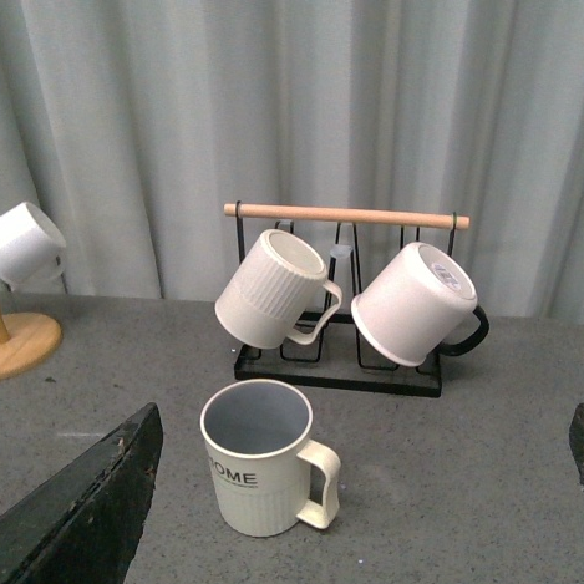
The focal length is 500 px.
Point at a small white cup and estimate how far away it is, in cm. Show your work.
Pixel: (23, 242)
Edges: (2, 215), (34, 273)
Apparent size = √((34 − 2)² + (273 − 215)²) = 66 px
Physical size ≈ 6.7 cm
Distance = focal length × physical size ÷ apparent size = 500 × 6.7 ÷ 66 = 50.8 cm
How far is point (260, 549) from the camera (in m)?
0.379
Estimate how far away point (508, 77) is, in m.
0.565
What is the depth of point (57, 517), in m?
0.067
